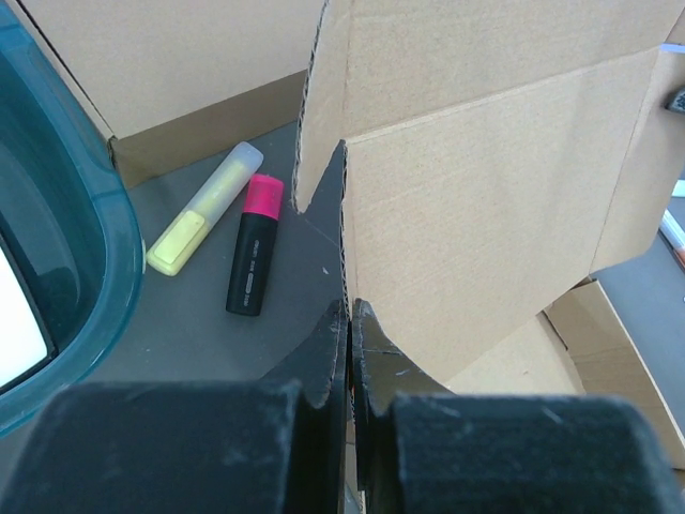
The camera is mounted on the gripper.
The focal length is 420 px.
more remote of the surface at (626, 291) and the surface at (233, 80) - the surface at (626, 291)
distance the surface at (596, 172) to the surface at (289, 360) - 24.8 cm
the surface at (581, 267) depth value - 30.7 cm
depth order the surface at (298, 27) vs the surface at (289, 360) - farther - the surface at (298, 27)
